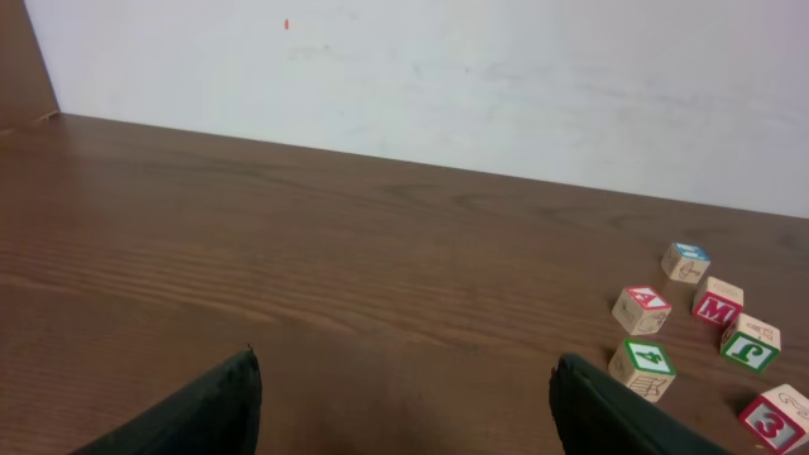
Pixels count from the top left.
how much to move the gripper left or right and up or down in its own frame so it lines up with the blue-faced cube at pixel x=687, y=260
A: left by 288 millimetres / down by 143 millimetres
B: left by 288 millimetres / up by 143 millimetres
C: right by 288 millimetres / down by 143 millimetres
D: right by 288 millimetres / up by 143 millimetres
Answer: C: right by 288 millimetres / down by 143 millimetres
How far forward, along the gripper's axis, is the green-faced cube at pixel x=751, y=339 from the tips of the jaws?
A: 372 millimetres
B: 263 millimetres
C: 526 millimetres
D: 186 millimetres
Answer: D: 186 millimetres
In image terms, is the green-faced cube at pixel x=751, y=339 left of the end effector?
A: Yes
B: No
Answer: B: No
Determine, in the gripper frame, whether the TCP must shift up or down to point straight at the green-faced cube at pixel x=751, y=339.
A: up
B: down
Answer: B: down
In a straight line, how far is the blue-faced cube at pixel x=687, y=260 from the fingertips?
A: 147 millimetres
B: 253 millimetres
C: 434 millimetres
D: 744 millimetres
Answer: C: 434 millimetres
